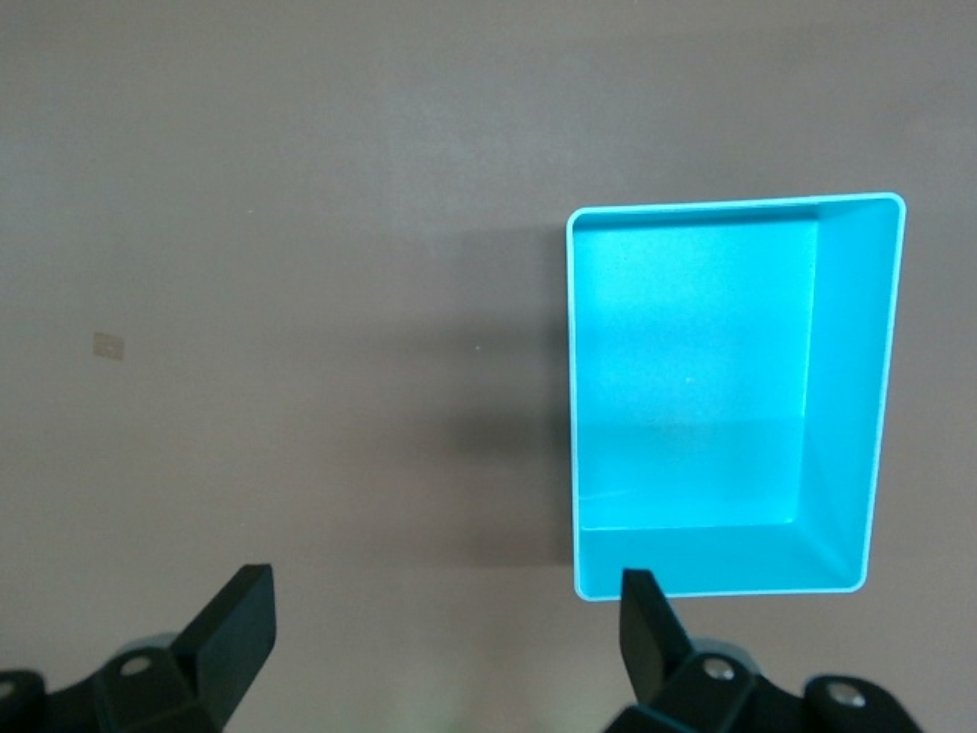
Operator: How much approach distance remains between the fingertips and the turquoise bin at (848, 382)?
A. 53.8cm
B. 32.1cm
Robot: B
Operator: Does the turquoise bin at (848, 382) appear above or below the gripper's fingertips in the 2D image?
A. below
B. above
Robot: B
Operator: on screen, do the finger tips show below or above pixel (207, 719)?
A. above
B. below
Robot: A
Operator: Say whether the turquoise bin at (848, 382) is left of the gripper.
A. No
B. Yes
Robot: A
